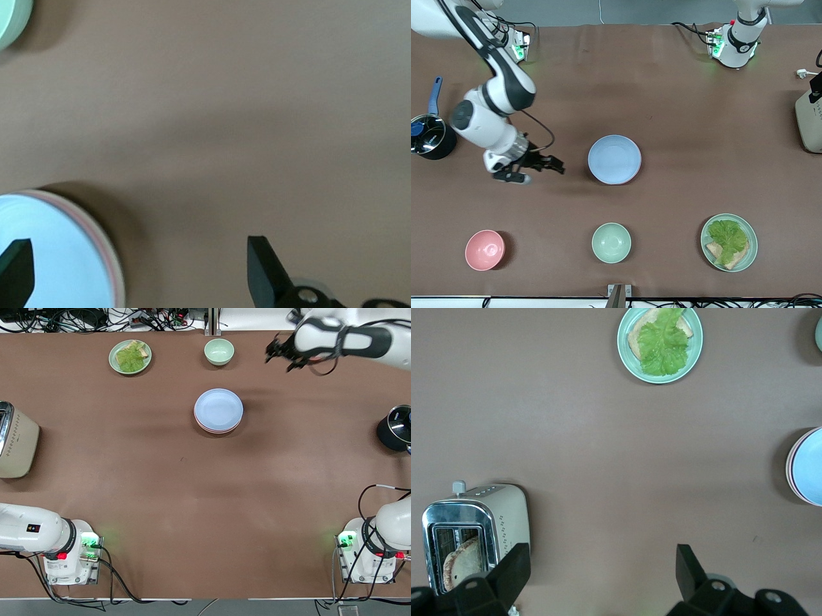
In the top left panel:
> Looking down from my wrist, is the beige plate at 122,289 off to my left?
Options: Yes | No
Yes
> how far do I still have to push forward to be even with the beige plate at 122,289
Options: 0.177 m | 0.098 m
0.177 m
